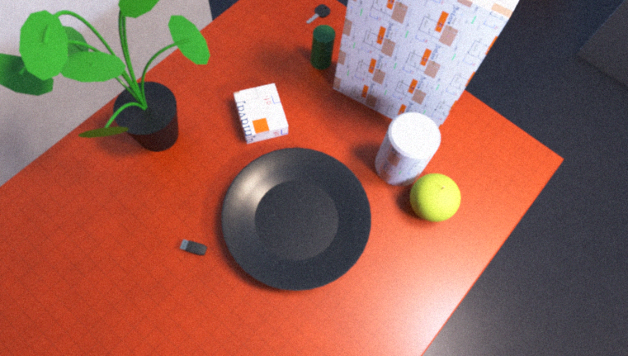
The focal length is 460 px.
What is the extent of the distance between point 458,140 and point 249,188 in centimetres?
35.5

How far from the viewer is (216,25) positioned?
0.842 meters

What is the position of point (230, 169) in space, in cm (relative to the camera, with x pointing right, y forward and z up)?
(-13.2, 73.1, 1.3)

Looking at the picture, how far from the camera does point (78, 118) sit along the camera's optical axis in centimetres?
116.7

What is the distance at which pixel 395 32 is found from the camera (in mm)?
618

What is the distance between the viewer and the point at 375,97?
75.9 cm

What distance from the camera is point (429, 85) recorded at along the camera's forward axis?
0.668 m

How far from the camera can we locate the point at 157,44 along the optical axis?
1.219 m

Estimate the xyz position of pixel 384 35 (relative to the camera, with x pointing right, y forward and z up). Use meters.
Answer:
(0.097, 0.634, 0.194)

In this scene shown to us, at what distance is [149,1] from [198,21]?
2.828 feet

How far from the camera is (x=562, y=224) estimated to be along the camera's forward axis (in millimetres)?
1574

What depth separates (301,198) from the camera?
28.15 inches

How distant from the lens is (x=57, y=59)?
36.9 centimetres

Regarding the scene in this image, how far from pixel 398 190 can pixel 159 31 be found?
31.92 inches

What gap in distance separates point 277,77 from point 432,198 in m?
0.341

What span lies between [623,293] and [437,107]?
1.223 meters

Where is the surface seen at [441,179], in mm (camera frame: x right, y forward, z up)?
(184, 675, -3)
